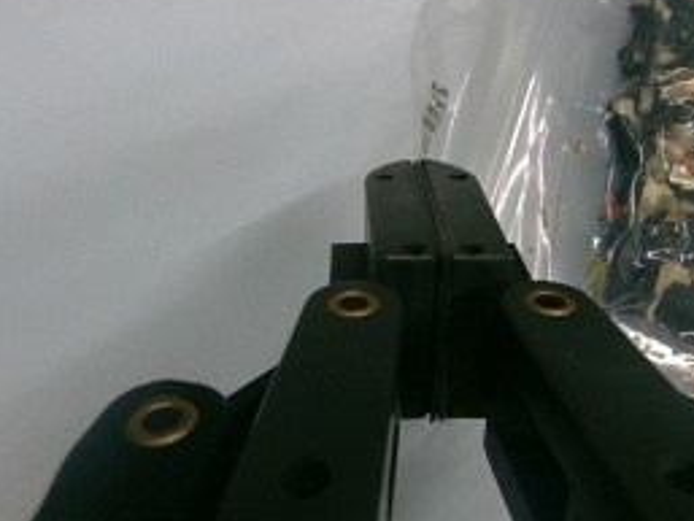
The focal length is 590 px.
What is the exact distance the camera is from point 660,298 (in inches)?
4.46

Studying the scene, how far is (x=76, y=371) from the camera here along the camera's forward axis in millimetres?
103

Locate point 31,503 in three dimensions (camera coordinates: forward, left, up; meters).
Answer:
(0.095, 0.049, -0.038)

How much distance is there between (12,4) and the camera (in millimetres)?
130

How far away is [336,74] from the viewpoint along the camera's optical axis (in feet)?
0.453

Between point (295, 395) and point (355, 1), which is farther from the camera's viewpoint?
point (355, 1)

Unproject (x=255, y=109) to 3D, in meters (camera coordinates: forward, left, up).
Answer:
(0.130, 0.020, 0.034)

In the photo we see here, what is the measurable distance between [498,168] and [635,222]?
3.1 centimetres

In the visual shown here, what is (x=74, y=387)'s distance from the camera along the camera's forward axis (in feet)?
0.336

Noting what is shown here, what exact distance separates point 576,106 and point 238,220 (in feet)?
0.260

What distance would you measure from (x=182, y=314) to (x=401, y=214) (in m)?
0.046

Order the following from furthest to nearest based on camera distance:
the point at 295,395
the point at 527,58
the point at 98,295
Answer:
1. the point at 527,58
2. the point at 98,295
3. the point at 295,395

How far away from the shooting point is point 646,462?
0.051 m

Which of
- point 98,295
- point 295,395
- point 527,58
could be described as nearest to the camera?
point 295,395

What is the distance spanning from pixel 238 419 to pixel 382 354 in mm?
17

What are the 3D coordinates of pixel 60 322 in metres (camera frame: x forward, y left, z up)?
(0.106, 0.050, -0.011)

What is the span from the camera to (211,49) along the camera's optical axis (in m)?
0.134

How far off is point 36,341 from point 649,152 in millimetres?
129

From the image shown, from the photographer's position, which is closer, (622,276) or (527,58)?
(622,276)

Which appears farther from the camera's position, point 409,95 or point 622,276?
point 409,95

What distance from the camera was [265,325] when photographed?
0.112 metres

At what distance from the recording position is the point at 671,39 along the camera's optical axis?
14.2 cm

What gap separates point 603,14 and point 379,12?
5.7 cm
